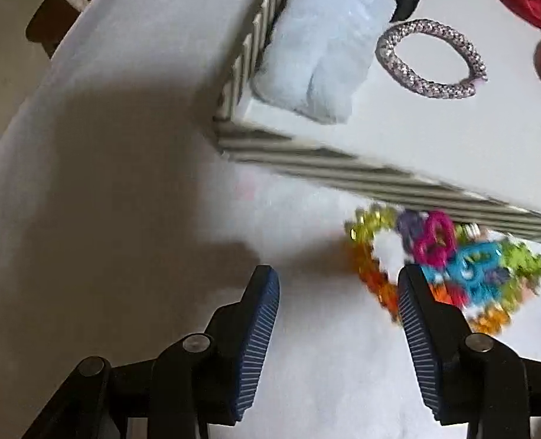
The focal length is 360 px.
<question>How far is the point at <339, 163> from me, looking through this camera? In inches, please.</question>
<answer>4.9 inches</answer>
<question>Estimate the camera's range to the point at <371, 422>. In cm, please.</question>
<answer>13.0 centimeters</answer>
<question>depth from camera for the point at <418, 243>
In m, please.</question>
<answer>0.140 meters</answer>
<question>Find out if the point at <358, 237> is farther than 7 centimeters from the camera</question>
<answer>yep</answer>
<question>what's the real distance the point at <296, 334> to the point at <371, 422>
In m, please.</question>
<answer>0.050 meters</answer>
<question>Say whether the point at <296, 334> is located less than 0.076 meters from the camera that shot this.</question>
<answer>nope</answer>
